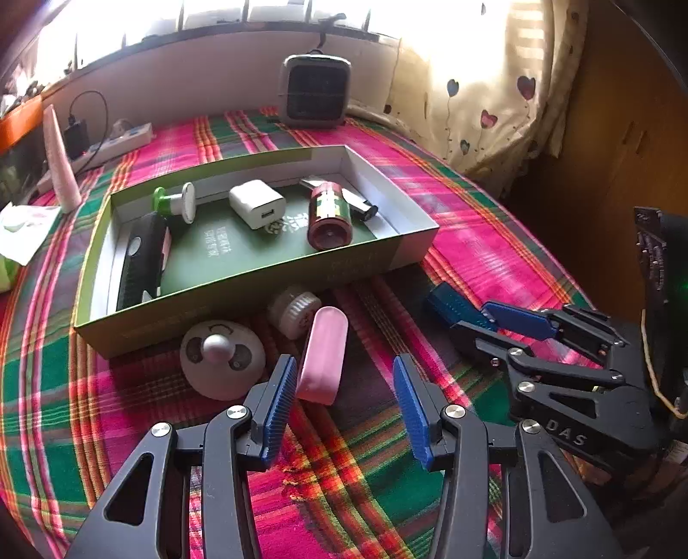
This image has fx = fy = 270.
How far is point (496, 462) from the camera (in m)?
0.061
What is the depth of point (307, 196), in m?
0.233
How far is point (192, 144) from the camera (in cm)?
30.2
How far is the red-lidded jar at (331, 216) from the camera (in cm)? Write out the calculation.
Real span ≈ 2.8 cm
Edges: (309, 216), (350, 216)
Span in pixels = 350 − 309 = 41 px
Distance from the camera = focal length × real span / span in pixels = 270 × 2.8 / 41 = 18.4 cm
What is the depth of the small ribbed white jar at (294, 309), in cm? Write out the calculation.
Real span ≈ 2.6 cm
Edges: (278, 331), (309, 291)
Span in pixels = √((309 − 278)² + (331 − 291)²) = 51 px
Distance from the camera = focal length × real span / span in pixels = 270 × 2.6 / 51 = 13.8 cm
